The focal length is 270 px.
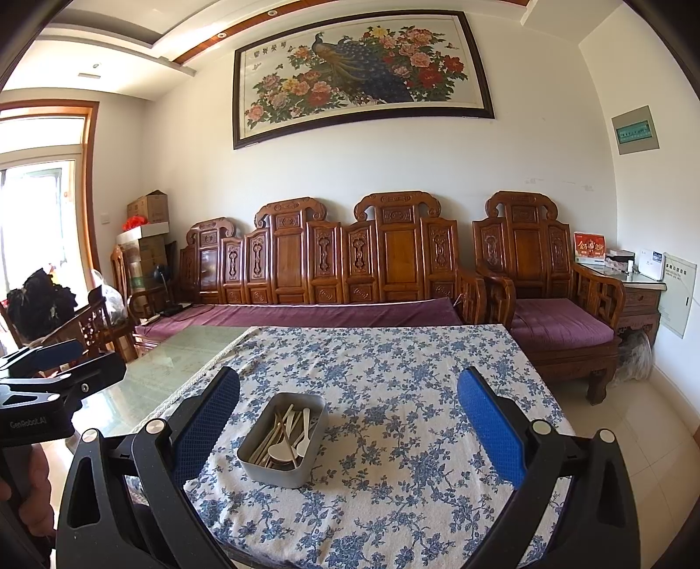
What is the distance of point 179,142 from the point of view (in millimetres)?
1745

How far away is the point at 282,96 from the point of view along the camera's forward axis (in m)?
1.481

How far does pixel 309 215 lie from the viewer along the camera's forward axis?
5.493ft

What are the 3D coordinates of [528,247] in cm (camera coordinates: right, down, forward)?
(109.4, -29.2, 135.8)

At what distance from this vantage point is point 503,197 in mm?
1362

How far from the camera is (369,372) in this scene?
70.0 cm

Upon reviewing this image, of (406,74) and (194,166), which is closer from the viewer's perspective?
(406,74)

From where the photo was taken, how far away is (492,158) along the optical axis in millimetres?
1346

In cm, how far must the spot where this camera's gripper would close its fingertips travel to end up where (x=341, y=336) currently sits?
80.7

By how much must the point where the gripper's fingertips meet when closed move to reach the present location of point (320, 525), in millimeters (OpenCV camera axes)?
(-42, 304, 159)

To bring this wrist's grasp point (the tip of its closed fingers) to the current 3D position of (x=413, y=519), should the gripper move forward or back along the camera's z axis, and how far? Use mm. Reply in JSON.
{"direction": "forward", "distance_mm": 156}

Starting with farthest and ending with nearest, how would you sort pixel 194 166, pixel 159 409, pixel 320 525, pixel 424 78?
1. pixel 194 166
2. pixel 424 78
3. pixel 159 409
4. pixel 320 525

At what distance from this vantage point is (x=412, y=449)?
0.429 metres

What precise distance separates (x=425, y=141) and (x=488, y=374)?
4.644 ft

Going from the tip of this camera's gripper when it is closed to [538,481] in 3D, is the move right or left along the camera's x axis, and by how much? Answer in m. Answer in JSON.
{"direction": "right", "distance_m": 0.046}

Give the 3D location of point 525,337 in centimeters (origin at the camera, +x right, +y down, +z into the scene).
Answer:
(72.6, 17.3, 92.3)

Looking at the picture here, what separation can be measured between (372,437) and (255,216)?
5.497ft

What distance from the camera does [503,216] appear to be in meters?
1.396

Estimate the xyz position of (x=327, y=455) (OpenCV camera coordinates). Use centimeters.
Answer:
(-3.8, 29.6, 43.4)

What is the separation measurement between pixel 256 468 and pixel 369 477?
0.618 ft

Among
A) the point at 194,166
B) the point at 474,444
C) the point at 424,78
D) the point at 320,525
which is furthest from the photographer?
the point at 194,166

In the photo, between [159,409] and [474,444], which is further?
[159,409]

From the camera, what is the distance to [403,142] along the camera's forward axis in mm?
1452

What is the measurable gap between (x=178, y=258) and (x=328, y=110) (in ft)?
5.588

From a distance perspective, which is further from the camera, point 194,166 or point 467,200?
point 194,166

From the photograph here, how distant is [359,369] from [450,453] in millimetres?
361

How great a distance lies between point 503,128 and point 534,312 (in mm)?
1162
